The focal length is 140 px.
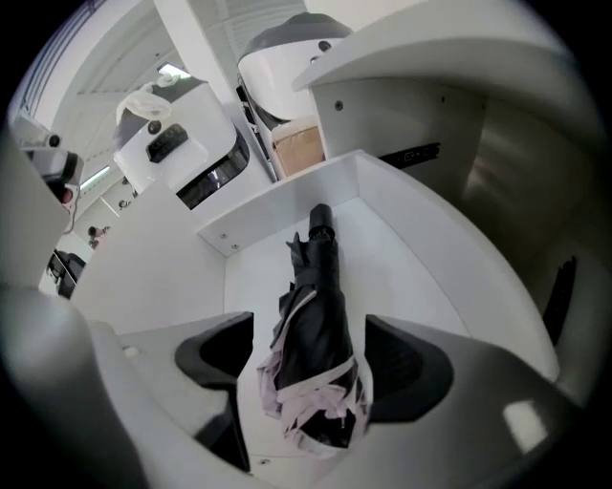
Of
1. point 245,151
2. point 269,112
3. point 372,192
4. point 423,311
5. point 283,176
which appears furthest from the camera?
point 245,151

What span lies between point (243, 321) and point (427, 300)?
0.657 ft

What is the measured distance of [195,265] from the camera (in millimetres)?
201

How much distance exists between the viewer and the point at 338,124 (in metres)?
0.187

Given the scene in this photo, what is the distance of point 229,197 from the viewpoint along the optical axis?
1.930ft

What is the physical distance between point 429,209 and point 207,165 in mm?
690

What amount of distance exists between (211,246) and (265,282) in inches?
5.22

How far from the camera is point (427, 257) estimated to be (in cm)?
14.2

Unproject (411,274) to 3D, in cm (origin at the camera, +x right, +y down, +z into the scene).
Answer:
(13.8, 4.2, 16.5)

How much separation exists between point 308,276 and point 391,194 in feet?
0.489

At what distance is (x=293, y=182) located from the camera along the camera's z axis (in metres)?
0.215

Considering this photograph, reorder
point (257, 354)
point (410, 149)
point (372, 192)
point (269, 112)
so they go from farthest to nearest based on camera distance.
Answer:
point (269, 112)
point (410, 149)
point (372, 192)
point (257, 354)

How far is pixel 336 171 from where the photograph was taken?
0.723 feet

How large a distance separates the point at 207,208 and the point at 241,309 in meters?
0.542

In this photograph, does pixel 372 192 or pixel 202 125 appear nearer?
pixel 372 192

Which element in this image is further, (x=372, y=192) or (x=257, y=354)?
(x=372, y=192)

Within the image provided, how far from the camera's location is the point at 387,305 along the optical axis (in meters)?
0.156

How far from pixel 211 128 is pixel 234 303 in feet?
2.063

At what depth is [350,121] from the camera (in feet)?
0.612

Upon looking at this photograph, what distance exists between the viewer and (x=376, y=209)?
22.3 centimetres

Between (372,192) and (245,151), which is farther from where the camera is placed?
(245,151)

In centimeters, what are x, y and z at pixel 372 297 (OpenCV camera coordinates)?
(8.3, 7.0, 16.8)

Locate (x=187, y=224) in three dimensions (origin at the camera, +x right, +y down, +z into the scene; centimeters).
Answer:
(-20.7, -3.1, 20.8)
